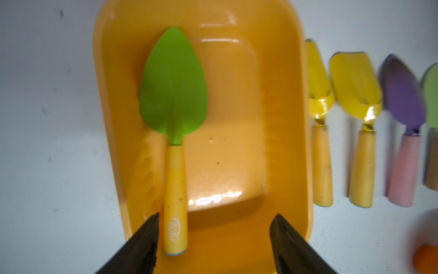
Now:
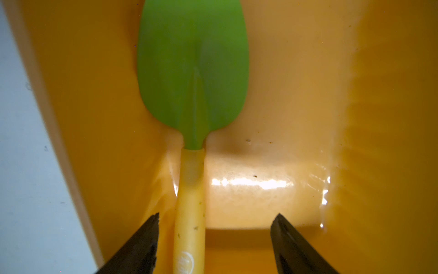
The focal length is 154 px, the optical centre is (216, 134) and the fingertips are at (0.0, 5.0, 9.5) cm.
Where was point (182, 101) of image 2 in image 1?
[167, 113]
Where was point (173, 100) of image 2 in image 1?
[161, 112]
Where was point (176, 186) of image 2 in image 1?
[162, 176]
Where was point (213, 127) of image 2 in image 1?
[188, 130]
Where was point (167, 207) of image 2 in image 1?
[156, 195]
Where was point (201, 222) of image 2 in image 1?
[183, 195]
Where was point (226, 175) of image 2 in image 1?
[198, 164]
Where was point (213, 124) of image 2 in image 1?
[187, 129]
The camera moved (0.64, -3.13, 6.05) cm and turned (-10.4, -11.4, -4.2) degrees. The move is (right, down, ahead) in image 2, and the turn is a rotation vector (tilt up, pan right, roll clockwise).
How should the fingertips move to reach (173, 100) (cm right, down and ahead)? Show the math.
In image 1: (161, 112)
Lens distortion: small
Corrected for the turn = (161, 112) rotated by (10.4, 11.4, 4.2) degrees = (195, 81)
Shift in x = 195 − 173 = 22 px
Pixels from centre = 195 − 216 = -21 px
Depth = (focal length × move right − pixels from centre × move ahead) ÷ shift = (154 × 0.64 − (-21) × 6.05) ÷ 22 = (98.56 − (-127.05)) ÷ 22 = 225.61 ÷ 22 = 10.3 cm
Right of the camera ≈ -2.9 cm
Down from the camera ≈ -2.1 cm
From the fingertips = (right, down, depth) − fingertips = (-2.9, -2.1, 10.3) − (0.0, 5.0, 9.5) = (-2.9, -7.1, 0.8) cm
Between the fingers? no
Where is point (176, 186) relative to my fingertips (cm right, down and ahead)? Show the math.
In image 1: (162, 176)
Lens distortion: small
Corrected for the turn = (162, 176) rotated by (10.4, 11.4, 4.2) degrees = (194, 143)
Shift in y = 143 − 186 = -43 px
Pixels from centre = 143 − 134 = 9 px
Depth = (focal length × move down − pixels from centre × move ahead) ÷ shift = (154 × (-3.13) − 9 × 6.05) ÷ (-43) = (-482.02 − 54.45) ÷ (-43) = -536.47 ÷ (-43) = 12.5 cm
Right of the camera ≈ -3.2 cm
Down from the camera ≈ 4.0 cm
From the fingertips = (right, down, depth) − fingertips = (-3.2, 4.0, 12.5) − (0.0, 5.0, 9.5) = (-3.2, -1.0, 3.0) cm
Between the fingers? no
